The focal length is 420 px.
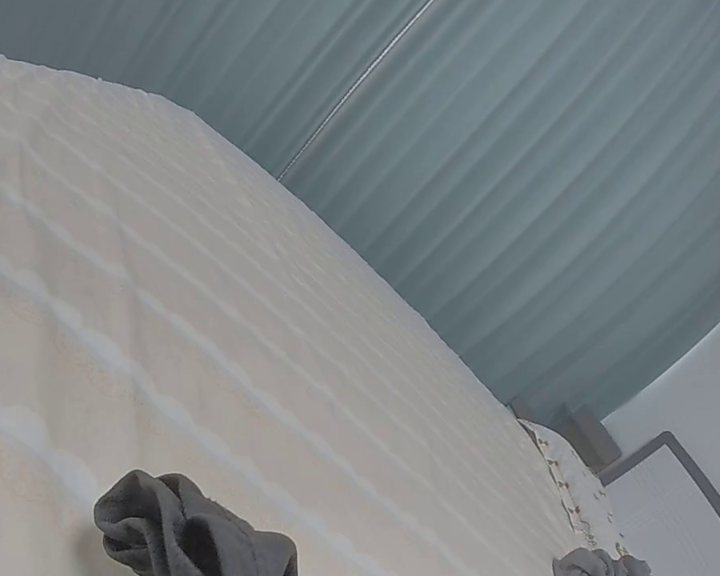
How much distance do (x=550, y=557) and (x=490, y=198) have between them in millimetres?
1215

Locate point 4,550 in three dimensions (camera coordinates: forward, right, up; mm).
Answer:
(87, -115, -87)

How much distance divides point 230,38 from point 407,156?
74.9 centimetres

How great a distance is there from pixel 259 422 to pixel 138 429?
0.330 feet

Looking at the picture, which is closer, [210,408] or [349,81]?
[210,408]

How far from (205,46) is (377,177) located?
0.78 m

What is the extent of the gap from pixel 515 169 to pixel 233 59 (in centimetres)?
105.4

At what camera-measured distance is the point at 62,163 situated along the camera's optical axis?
0.33 metres

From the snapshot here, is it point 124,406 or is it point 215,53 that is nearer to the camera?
point 124,406

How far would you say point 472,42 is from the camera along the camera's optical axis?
4.761ft

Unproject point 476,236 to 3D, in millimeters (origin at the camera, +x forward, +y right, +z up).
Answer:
(1636, 432, 193)

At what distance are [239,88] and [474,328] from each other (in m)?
1.25

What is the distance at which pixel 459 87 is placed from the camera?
4.900 feet

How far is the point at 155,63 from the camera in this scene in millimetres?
1419

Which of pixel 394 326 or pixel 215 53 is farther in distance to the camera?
pixel 215 53

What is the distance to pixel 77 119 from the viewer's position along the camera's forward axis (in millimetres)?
451

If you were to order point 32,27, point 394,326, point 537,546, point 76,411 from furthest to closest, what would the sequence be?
point 32,27, point 394,326, point 537,546, point 76,411

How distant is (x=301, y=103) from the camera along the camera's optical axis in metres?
1.49

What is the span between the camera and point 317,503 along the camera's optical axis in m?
0.26

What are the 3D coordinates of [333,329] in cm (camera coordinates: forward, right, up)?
(55.0, -3.3, -5.3)

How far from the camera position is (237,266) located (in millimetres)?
451

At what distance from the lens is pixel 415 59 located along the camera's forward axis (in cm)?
146.6

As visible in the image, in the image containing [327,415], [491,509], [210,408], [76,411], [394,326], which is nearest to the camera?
[76,411]
